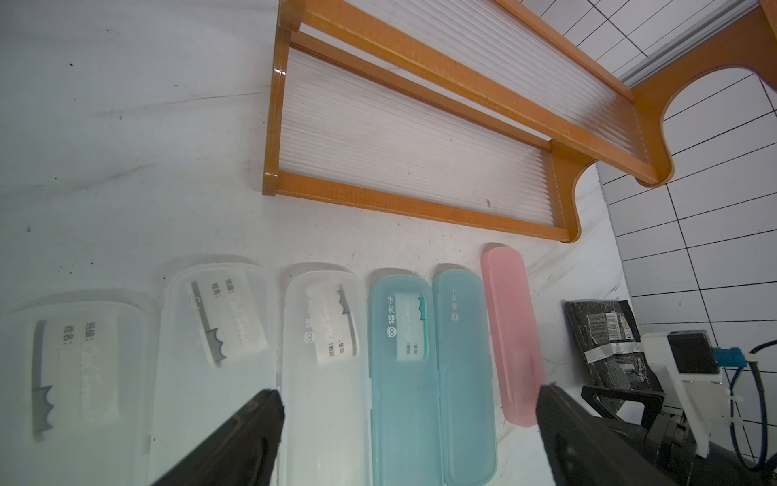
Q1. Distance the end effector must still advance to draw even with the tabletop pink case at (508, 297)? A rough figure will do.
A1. 256 millimetres

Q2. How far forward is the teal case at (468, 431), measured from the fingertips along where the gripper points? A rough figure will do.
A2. 119 millimetres

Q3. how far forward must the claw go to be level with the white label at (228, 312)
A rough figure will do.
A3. 115 millimetres

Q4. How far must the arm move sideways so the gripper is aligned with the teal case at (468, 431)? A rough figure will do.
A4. right 77 millimetres

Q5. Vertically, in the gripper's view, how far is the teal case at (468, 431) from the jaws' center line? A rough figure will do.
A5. down 221 millimetres

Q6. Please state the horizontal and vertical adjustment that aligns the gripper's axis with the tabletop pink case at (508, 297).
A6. right 159 millimetres, then down 155 millimetres

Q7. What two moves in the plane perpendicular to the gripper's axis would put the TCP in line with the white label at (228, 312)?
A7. left 142 millimetres, then down 62 millimetres

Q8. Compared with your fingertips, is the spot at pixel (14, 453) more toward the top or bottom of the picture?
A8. bottom

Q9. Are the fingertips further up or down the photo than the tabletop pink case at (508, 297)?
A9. down

